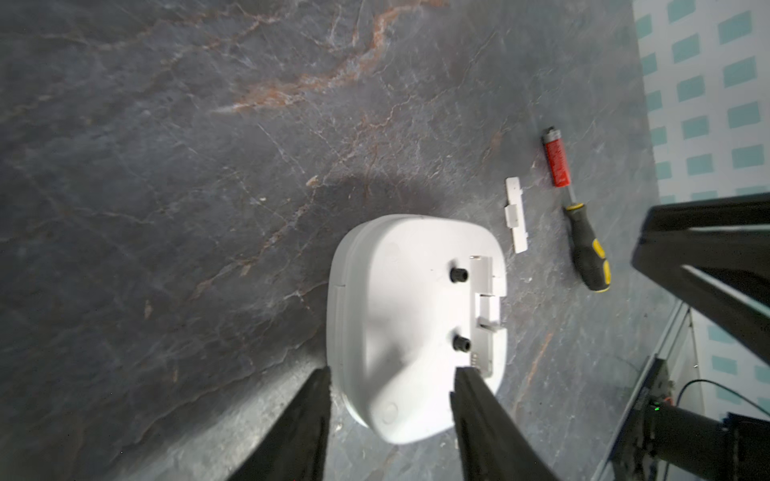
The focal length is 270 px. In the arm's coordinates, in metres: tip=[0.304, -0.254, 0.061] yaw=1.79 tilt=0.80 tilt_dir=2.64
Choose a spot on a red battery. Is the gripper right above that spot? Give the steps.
Red battery: pixel (552, 139)
Spot straight below the gripper: (373, 375)
Gap right in the picture ≈ 0.199 m
Gap up in the picture ≈ 0.144 m
Picture right, in the arm's axes = (cos(yaw), sin(yaw)) = (cos(1.79), sin(1.79)) = (-0.217, 0.976)
Picture up, in the arm's axes = (-sin(yaw), cos(yaw)) = (-0.976, -0.217)
Move = gap right * picture right + gap up * picture up = 0.199 * (-0.217, 0.976) + 0.144 * (-0.976, -0.217) = (-0.184, 0.163) m
New position = tip + move = (0.304, -0.254) + (-0.184, 0.163) = (0.120, -0.091) m
Distance to move = sqrt((-0.184)^2 + 0.163^2) = 0.246 m
Lined up (within 0.02 m)? 0.246 >= 0.02, so no
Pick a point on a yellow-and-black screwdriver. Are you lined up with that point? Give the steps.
Yellow-and-black screwdriver: pixel (589, 257)
Spot straight below the gripper: (373, 375)
Gap right in the picture ≈ 0.249 m
Gap up in the picture ≈ 0.044 m
Picture right, in the arm's axes = (cos(yaw), sin(yaw)) = (cos(1.79), sin(1.79)) = (-0.217, 0.976)
Picture up, in the arm's axes = (-sin(yaw), cos(yaw)) = (-0.976, -0.217)
Move = gap right * picture right + gap up * picture up = 0.249 * (-0.217, 0.976) + 0.044 * (-0.976, -0.217) = (-0.097, 0.233) m
New position = tip + move = (0.304, -0.254) + (-0.097, 0.233) = (0.207, -0.021) m
Distance to move = sqrt((-0.097)^2 + 0.233^2) = 0.252 m
Lined up (within 0.02 m)? 0.252 >= 0.02, so no
